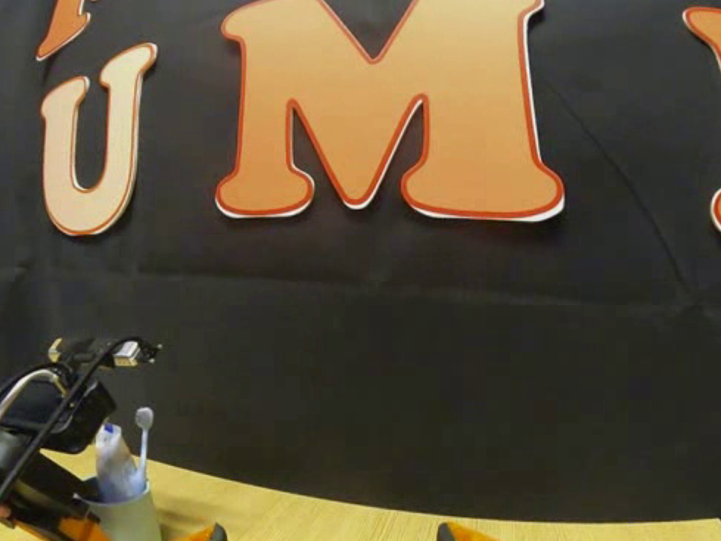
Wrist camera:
Pixel (55, 270) vs pixel (487, 291): is the first one nearer the camera? (yes/no)
=> No.
What is the distance between the camera and pixel (182, 98)?
=> 54 cm.
camera to pixel (416, 168) distance pls
=> 45 cm.
what's the real distance pixel (416, 168) to pixel (182, 98)
=> 32 cm.
Would you say pixel (583, 19) lies more than 17 cm from where the camera is? (yes/no)
=> Yes.
distance from camera to pixel (428, 263)?
=> 46 cm.
Let me know the depth of pixel (429, 86).
=> 44 cm.
